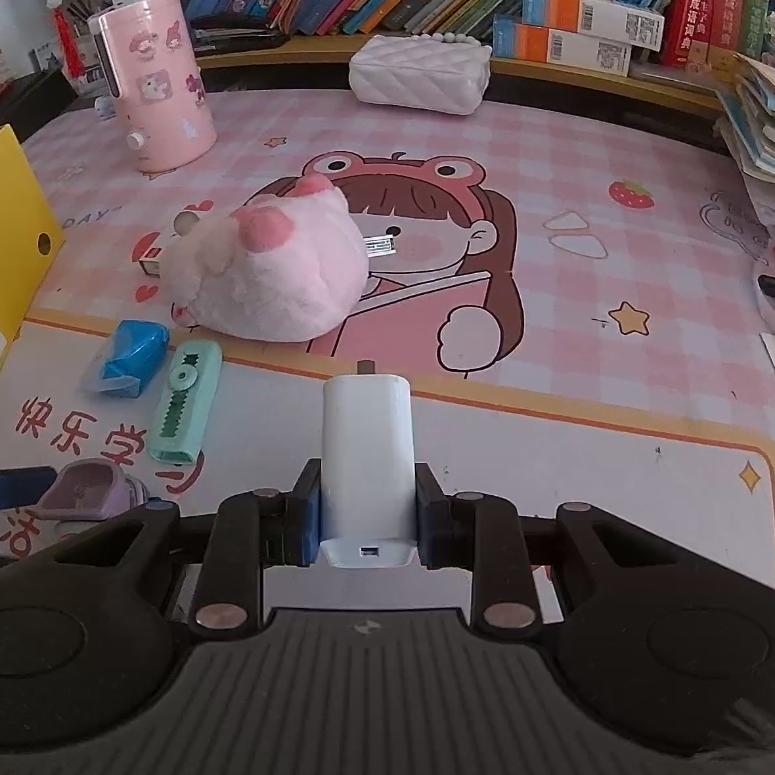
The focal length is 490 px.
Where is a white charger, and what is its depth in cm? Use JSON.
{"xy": [369, 450], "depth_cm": 12.8}
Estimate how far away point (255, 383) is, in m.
0.243
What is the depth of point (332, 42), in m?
0.492
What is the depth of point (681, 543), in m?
0.169
